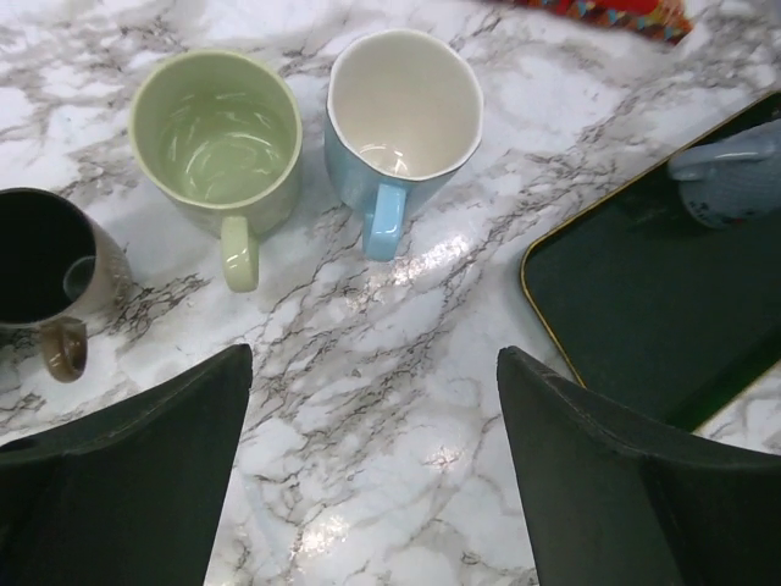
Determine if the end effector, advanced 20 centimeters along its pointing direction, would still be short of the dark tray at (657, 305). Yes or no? No.
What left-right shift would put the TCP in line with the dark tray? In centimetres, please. Right by 21.5 centimeters.
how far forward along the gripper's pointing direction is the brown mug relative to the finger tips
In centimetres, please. About 12.2 centimeters.
